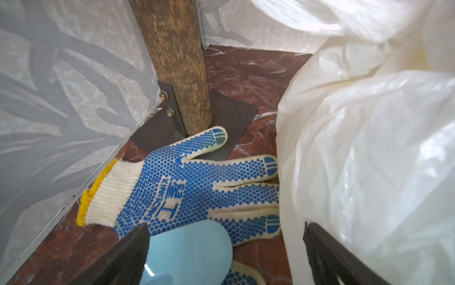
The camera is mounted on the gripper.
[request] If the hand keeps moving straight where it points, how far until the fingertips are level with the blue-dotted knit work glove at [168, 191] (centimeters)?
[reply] 7.5 cm.
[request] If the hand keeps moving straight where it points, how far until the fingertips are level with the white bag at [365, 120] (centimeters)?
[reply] 1.3 cm.
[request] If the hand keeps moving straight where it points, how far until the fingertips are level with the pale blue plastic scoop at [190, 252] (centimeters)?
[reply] 1.8 cm.
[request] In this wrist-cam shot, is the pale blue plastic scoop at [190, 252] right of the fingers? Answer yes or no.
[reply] No.
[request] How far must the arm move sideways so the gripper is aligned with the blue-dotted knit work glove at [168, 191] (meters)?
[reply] 0.066 m to the left.
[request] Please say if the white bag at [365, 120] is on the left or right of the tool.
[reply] Right.
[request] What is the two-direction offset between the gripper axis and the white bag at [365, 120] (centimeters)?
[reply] 7.0 cm to the right; 6.1 cm up.
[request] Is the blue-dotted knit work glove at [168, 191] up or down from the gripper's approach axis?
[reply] Down.
